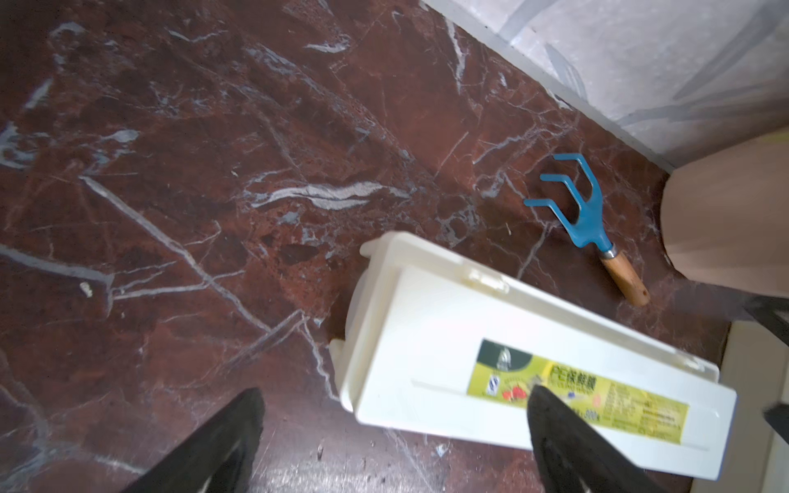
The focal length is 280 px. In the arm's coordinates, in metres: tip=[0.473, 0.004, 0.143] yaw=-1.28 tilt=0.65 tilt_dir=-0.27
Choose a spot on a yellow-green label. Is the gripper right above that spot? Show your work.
Yellow-green label: pixel (609, 404)
Where the gripper would land: (361, 363)
Gap right in the picture ≈ 0.174 m
Gap up in the picture ≈ -0.046 m
Picture right, in the arm's axes = (cos(yaw), sin(yaw)) = (cos(-1.28), sin(-1.28)) = (0.287, -0.958)
Picture up, in the arm's axes = (-sin(yaw), cos(yaw)) = (0.958, 0.287)
Move = gap right × picture right + gap up × picture up = 0.174 × (0.287, -0.958) + (-0.046) × (0.958, 0.287) = (0.006, -0.180) m
Target = tip + move = (0.473, 0.004) + (0.006, -0.180) = (0.479, -0.176) m
Distance to move = √(0.006² + (-0.180)²) = 0.180 m
Lined up (within 0.02 m)? 0.180 ≥ 0.02, so no
